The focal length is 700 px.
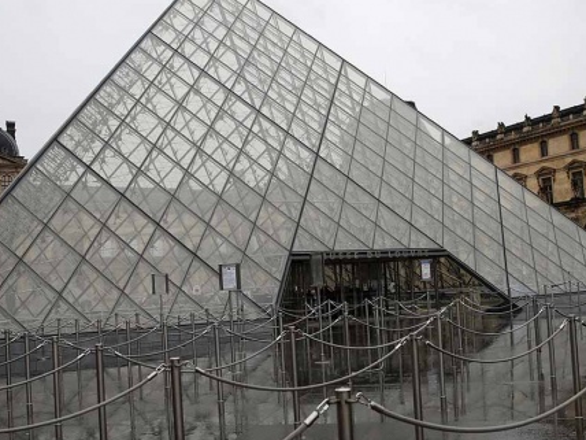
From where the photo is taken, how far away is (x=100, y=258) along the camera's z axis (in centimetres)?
1497

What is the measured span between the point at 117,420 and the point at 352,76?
19.9 m

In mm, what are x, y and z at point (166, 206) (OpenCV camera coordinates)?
(-3001, -321, 16623)

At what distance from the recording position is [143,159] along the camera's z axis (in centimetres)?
1779

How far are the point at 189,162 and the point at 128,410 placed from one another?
11.0m

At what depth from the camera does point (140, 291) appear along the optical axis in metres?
14.6

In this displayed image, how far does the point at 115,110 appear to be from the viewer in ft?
63.4

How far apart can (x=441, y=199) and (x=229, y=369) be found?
11433mm

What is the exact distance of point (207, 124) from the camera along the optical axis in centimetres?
1983

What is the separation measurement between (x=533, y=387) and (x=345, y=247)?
948cm

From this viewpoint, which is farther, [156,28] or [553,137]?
[553,137]

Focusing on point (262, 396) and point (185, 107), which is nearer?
point (262, 396)

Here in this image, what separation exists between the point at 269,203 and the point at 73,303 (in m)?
5.67

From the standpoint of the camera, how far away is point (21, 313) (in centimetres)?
1376

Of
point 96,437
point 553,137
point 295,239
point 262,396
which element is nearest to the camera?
point 96,437

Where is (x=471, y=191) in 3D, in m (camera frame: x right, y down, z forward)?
(5.46, -0.88, 21.12)

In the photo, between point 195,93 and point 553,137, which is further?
point 553,137

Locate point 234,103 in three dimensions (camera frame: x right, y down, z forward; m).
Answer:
(-1.73, -3.47, 20.98)

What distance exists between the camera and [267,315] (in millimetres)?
14118

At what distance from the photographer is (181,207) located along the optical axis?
54.7ft

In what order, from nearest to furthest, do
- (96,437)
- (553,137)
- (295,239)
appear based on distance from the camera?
(96,437) → (295,239) → (553,137)

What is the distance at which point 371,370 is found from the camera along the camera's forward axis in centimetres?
958

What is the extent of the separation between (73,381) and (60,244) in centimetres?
549
